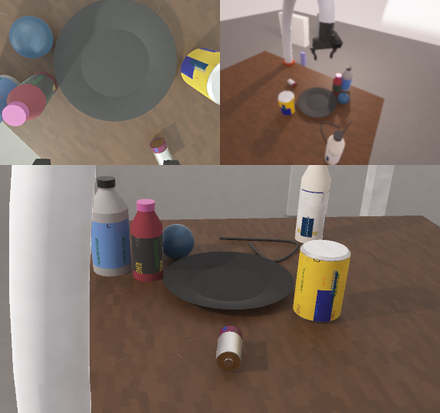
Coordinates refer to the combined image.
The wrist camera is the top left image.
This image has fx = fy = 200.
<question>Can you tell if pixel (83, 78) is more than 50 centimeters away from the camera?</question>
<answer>No.</answer>
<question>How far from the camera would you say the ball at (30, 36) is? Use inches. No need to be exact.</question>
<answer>About 12 inches.</answer>
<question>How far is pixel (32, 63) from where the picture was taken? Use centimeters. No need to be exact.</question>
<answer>Roughly 38 centimeters from the viewpoint.</answer>
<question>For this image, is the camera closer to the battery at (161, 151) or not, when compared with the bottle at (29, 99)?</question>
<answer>No.</answer>
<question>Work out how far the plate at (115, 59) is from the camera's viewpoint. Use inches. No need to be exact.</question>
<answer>It's roughly 15 inches from the lens.</answer>
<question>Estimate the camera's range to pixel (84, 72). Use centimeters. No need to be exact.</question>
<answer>The depth is 38 centimeters.</answer>
